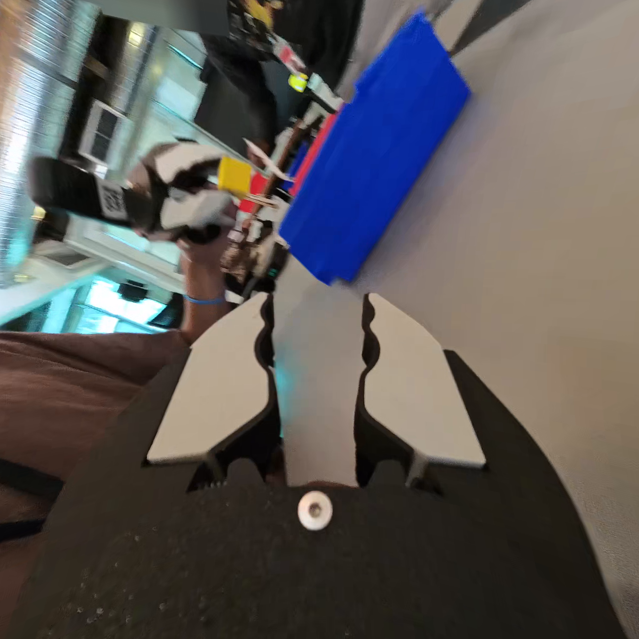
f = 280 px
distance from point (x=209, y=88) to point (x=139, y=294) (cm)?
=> 259.6 cm.
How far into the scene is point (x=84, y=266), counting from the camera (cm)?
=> 396.9 cm.
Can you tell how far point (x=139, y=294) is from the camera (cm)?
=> 367.0 cm.
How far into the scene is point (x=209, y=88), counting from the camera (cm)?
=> 313.0 cm.
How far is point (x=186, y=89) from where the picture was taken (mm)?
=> 4140 mm.
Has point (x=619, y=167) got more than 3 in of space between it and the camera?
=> Yes.
